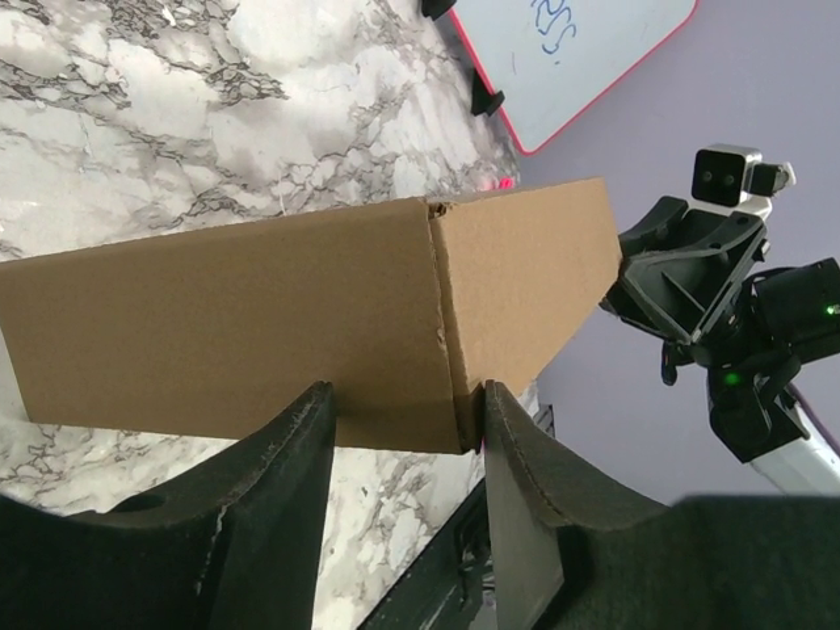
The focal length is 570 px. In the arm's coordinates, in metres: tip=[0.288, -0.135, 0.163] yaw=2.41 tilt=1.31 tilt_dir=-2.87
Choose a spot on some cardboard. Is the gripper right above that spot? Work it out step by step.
Cardboard: pixel (408, 298)
Spot straight below the gripper: (225, 390)
Offset right in the image ≈ -0.014 m (measured in the arm's xy plane; from this camera angle, the point appears right of the landing spot)
Offset up in the image ≈ 0.023 m
Image right, in the arm's axes = (cos(yaw), sin(yaw)) = (cos(2.41), sin(2.41)) = (-0.744, 0.668)
Image up, in the arm's axes = (-sin(yaw), cos(yaw)) = (-0.668, -0.744)
Move = offset right * image right + offset up * image up = -0.014 * (-0.744, 0.668) + 0.023 * (-0.668, -0.744) = (-0.005, -0.026) m
Goal = tip + move = (0.288, -0.135) + (-0.005, -0.026) = (0.283, -0.161) m
Length of the move = sqrt((-0.005)^2 + (-0.026)^2) = 0.026 m
Lined up (within 0.02 m)? 0.026 >= 0.02, so no
